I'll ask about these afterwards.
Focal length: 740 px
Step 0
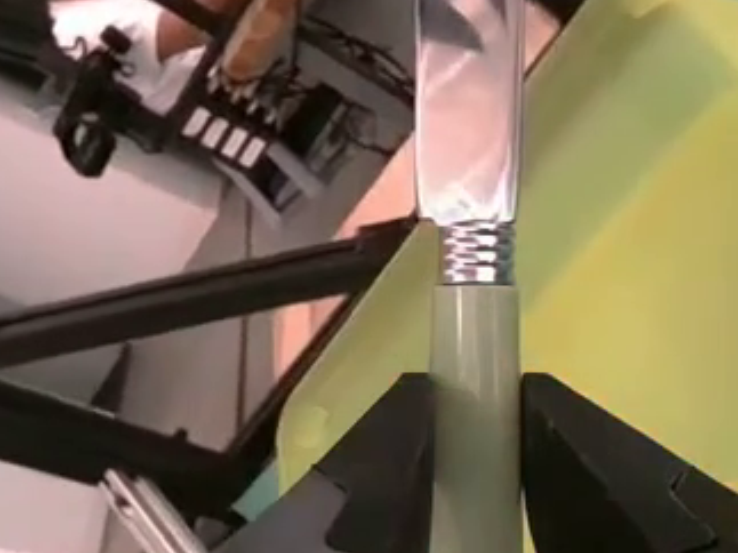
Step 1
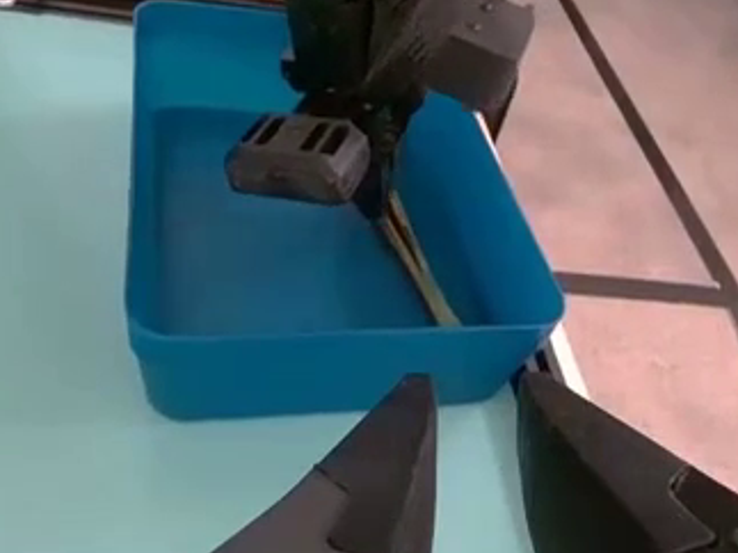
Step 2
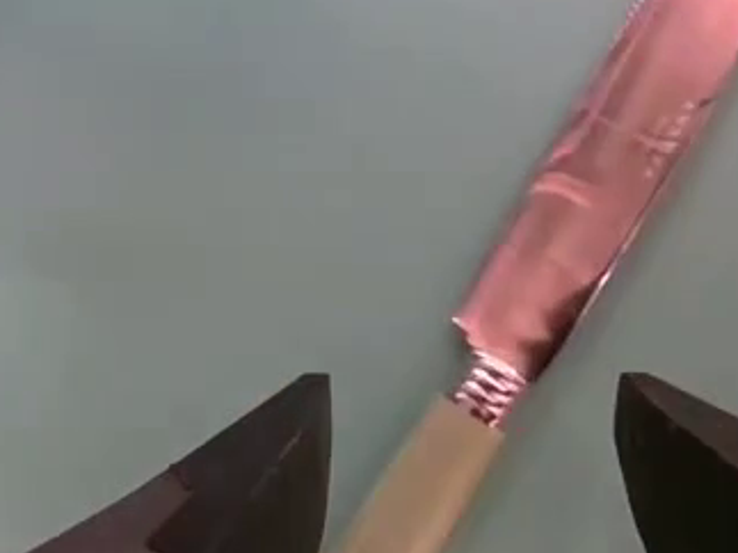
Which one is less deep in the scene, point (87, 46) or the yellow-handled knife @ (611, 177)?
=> yellow-handled knife @ (611, 177)
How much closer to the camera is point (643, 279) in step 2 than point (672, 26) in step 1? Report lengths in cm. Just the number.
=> 288.3
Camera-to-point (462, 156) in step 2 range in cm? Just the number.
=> 12.6
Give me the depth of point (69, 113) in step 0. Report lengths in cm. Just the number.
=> 147.1
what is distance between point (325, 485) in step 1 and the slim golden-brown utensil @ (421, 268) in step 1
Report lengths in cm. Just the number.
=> 34.5
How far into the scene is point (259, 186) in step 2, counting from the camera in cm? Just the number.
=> 13.3
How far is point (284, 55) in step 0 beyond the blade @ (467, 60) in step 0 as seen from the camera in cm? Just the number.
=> 148.3
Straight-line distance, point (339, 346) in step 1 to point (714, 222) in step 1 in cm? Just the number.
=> 202.8
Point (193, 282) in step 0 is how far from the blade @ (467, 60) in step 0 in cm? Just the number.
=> 29.6
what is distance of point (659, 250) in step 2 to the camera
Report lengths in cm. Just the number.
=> 11.8
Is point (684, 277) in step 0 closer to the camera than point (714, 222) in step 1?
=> yes
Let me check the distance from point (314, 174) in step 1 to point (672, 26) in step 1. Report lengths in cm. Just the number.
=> 314.7
